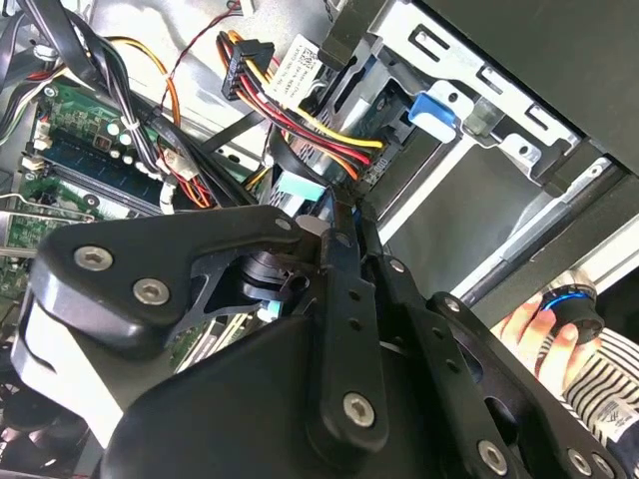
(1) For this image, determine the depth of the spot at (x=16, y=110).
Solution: 26.1 cm
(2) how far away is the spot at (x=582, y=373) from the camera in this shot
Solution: 68.4 cm
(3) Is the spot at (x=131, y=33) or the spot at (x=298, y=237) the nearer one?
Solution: the spot at (x=298, y=237)
